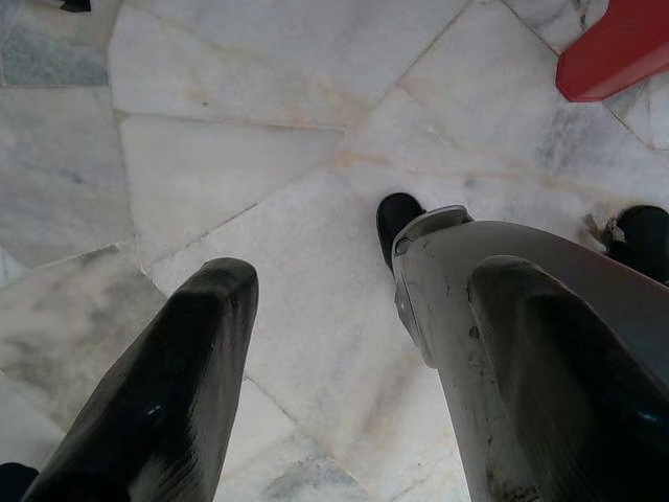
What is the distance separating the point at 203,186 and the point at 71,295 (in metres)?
0.279

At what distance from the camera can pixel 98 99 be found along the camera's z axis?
0.620m

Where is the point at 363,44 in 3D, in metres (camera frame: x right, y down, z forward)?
(0.033, -0.288, 0.584)

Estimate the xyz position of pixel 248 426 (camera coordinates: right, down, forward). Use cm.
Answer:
(-14.5, 27.6, 66.6)

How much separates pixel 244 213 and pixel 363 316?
0.233m

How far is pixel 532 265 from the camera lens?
9.3 centimetres

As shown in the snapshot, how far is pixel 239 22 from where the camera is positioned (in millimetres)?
592

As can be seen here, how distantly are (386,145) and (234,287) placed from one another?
0.546m

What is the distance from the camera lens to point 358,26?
0.581m

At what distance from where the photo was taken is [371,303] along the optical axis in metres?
0.626

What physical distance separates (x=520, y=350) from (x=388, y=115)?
55.7 cm

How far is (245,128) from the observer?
609mm

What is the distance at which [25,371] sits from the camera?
0.687 m

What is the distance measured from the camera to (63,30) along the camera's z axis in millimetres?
614

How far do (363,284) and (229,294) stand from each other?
550mm

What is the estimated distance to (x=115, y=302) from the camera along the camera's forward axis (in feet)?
2.151

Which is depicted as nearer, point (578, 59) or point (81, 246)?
point (578, 59)

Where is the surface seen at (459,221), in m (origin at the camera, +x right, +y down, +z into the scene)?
(0.081, -0.021, 0.287)

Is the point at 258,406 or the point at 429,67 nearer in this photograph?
the point at 429,67

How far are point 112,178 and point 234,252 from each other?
0.217 meters
